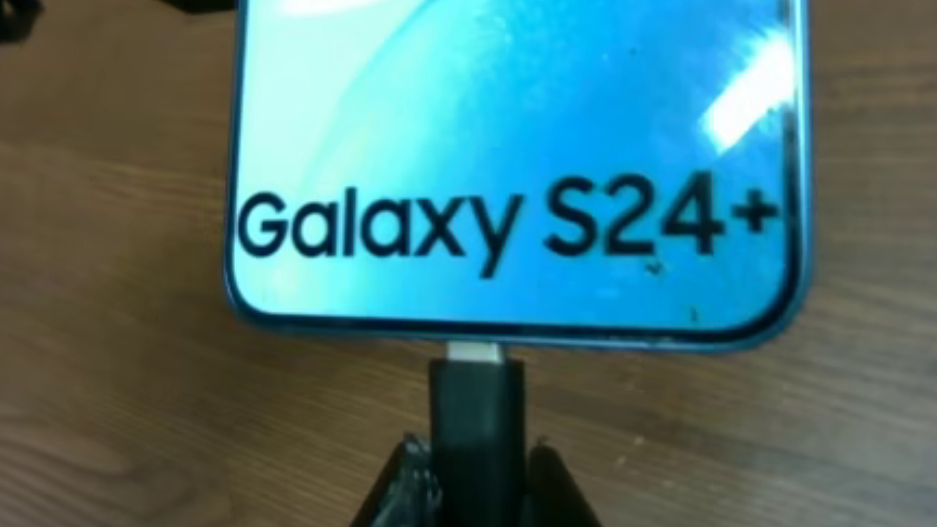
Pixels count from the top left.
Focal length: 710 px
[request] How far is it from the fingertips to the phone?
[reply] 4.9 centimeters.
